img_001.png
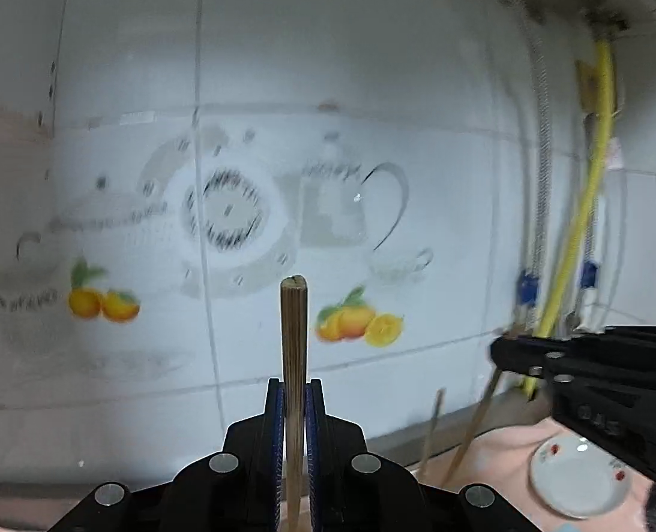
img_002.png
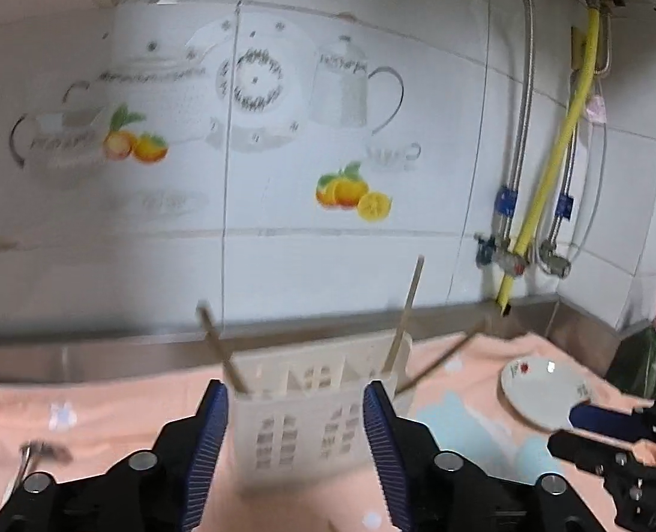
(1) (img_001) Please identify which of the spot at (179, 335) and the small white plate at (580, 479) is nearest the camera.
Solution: the spot at (179, 335)
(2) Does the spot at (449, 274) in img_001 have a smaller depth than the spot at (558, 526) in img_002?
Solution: nope
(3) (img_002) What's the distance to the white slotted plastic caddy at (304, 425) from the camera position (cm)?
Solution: 29.5 centimeters
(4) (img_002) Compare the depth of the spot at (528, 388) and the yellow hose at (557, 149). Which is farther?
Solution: the spot at (528, 388)
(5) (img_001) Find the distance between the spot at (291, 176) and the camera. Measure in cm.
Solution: 31.2 centimeters
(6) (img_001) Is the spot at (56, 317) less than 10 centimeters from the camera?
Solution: nope
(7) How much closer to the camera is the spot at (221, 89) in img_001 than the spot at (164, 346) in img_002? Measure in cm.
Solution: 9.5 centimeters
